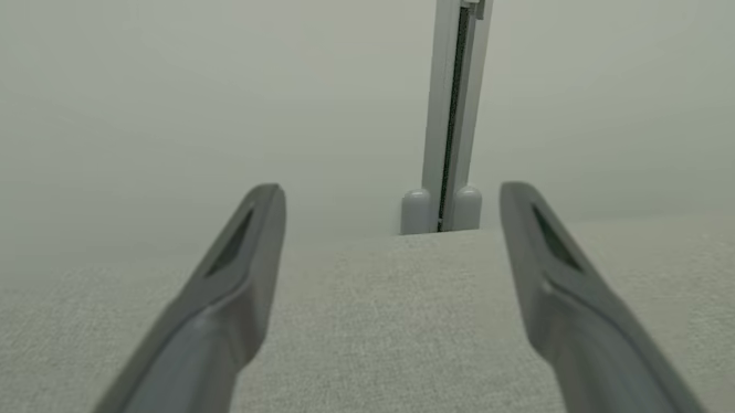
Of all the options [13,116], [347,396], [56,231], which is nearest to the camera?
[347,396]

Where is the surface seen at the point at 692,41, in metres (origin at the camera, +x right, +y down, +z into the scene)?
(0.444, -0.224, 0.685)

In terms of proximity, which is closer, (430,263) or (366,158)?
(430,263)

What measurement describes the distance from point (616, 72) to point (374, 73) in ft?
1.083

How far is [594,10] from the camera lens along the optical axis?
646 millimetres

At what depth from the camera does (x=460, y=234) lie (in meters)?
0.421

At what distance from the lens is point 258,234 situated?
0.295 feet

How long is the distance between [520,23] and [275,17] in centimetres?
29.6

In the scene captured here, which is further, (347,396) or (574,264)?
(347,396)

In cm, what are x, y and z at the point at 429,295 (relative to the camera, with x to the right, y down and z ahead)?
(3.9, 5.5, 34.0)

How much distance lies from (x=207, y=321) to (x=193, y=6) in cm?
58.0

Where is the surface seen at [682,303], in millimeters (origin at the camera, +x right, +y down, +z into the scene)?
(197, 61, 328)

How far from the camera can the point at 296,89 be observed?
645 millimetres

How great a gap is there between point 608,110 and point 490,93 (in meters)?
0.180

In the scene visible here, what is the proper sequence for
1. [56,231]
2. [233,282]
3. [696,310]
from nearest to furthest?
[233,282] → [696,310] → [56,231]

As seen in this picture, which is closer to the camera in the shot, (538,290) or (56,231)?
(538,290)

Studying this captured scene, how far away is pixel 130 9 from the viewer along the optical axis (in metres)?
0.573

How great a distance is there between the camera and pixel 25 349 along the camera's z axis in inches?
11.77

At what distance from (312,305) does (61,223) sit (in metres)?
0.489

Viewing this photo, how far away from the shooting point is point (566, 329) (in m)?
0.077

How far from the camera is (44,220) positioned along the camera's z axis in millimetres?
675

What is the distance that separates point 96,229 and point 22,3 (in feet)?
0.897

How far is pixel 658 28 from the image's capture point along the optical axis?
67.0cm
